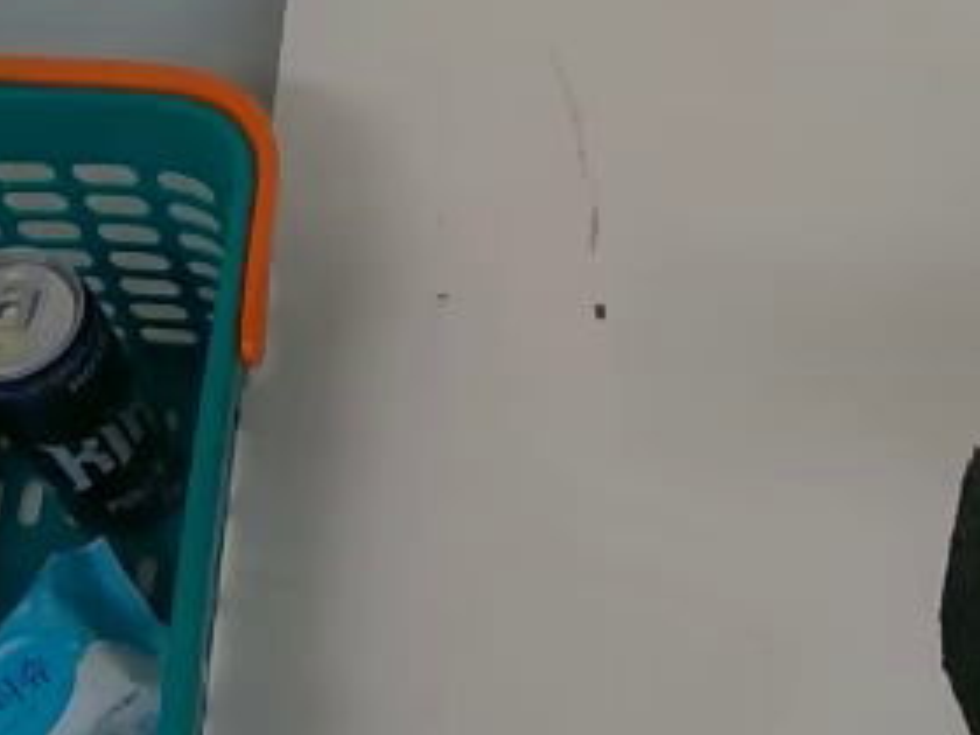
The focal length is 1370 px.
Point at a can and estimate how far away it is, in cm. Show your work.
Pixel: (26, 337)
Endpoints: (12, 433), (122, 341)
Size in the image = √((122 − 12)² + (433 − 341)²) = 143 px
Actual size ≈ 5.1 cm
Depth = focal length × actual size ÷ size in the image = 1370 × 5.1 ÷ 143 = 48.9 cm
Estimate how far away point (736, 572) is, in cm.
45.9
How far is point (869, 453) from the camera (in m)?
0.48
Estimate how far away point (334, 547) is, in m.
0.46
